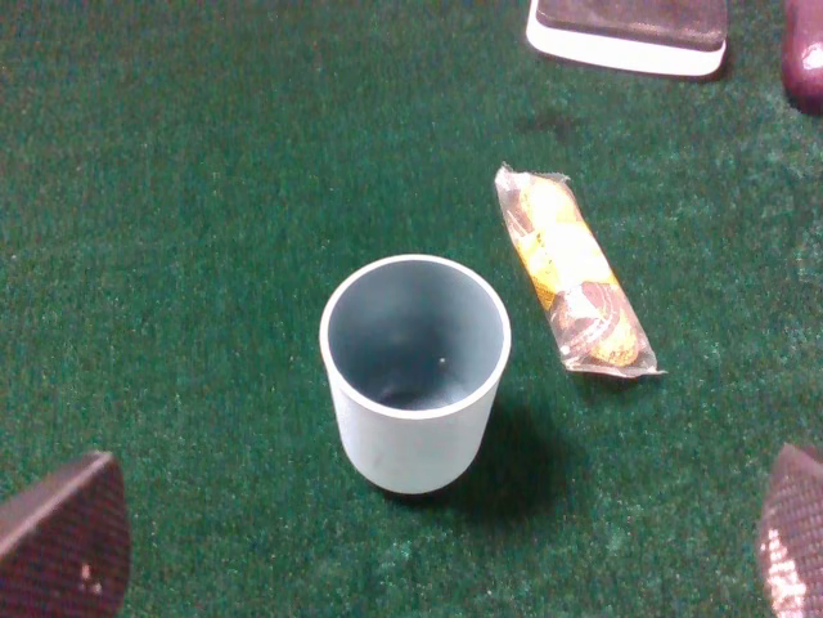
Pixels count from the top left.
[INFO] fingertip distance (the cup): 23 cm.
